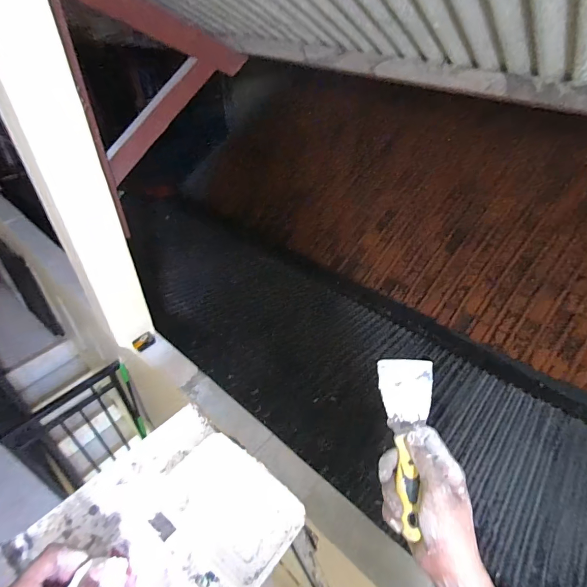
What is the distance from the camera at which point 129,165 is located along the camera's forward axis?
1.36 m

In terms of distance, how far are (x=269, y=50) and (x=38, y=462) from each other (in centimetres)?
260.7

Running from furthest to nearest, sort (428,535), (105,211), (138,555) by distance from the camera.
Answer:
(105,211) > (138,555) > (428,535)

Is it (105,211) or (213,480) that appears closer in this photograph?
(213,480)

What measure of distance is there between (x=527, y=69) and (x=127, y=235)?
1434 mm

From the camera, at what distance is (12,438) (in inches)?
75.13

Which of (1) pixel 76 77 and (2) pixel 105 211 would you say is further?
(2) pixel 105 211

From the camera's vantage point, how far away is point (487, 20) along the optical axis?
0.83m

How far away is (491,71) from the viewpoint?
104.2 centimetres

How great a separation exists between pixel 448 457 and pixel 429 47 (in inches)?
42.46

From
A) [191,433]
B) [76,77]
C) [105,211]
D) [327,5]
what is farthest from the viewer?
[105,211]

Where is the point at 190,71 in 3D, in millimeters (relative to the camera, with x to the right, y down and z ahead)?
(-433, -923, 1501)

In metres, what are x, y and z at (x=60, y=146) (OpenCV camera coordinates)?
(-0.769, -0.481, 1.151)

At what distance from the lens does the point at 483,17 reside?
2.704 ft

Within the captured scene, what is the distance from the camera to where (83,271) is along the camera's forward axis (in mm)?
1426

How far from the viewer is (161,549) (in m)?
0.45

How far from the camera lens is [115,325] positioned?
1.64m

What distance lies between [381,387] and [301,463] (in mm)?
1009

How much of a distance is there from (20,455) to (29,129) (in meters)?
1.86

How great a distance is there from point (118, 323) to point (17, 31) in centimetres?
110.6

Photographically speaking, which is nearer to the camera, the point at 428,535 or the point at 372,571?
the point at 428,535

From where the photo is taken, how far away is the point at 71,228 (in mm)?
1282

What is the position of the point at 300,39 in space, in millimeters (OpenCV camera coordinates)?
(19, -944, 1371)
